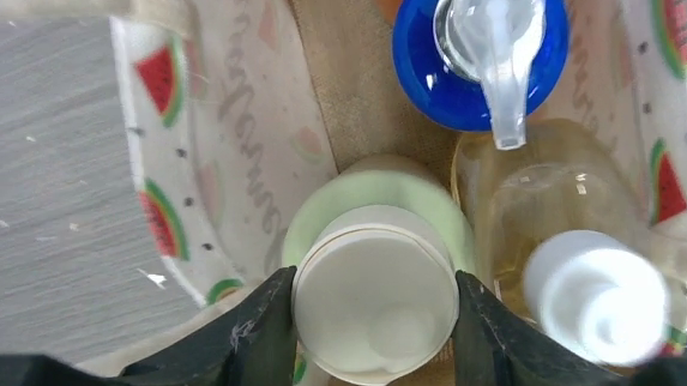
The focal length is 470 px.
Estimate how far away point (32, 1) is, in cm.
12.2
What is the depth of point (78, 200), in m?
0.324
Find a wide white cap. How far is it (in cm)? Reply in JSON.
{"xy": [375, 303], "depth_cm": 12.6}
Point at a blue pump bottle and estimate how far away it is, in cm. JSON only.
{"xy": [481, 37], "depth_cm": 10.3}
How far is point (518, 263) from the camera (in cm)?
14.7
